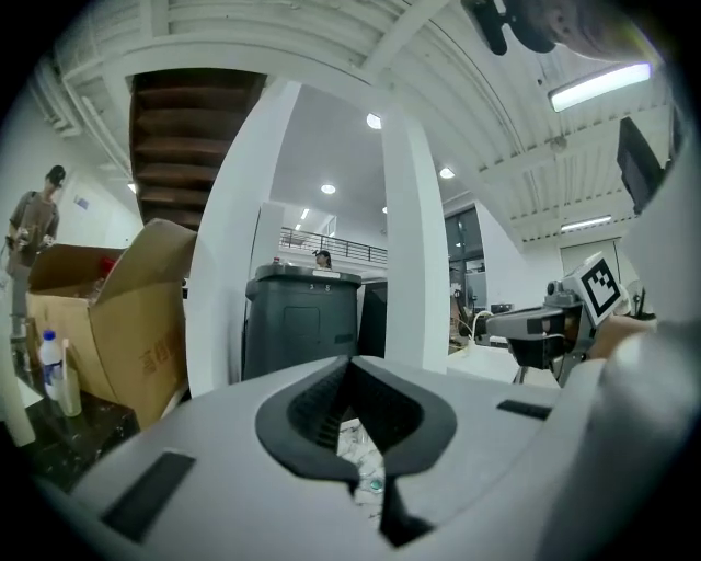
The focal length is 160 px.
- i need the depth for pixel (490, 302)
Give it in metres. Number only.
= 4.5
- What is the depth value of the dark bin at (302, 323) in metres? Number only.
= 0.7
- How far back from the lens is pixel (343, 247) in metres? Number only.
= 6.5
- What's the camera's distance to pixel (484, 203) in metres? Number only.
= 2.0
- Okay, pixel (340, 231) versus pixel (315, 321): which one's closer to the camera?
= pixel (315, 321)
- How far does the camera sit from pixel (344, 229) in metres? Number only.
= 6.6
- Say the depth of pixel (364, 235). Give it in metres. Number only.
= 7.2
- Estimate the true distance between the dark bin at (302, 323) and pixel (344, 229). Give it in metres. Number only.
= 6.3
